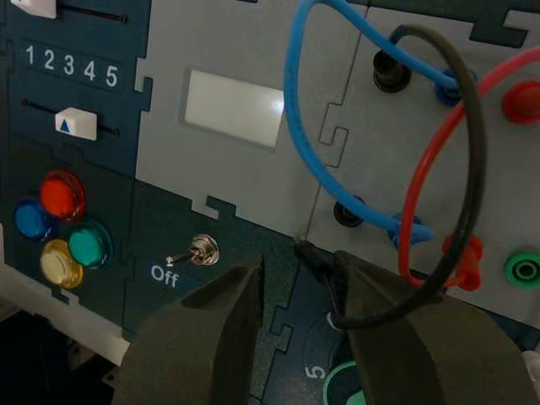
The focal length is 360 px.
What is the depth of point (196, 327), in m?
0.077
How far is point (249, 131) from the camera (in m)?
0.161
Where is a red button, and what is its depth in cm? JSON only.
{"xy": [62, 189], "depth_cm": 20.5}
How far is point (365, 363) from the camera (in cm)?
10.8
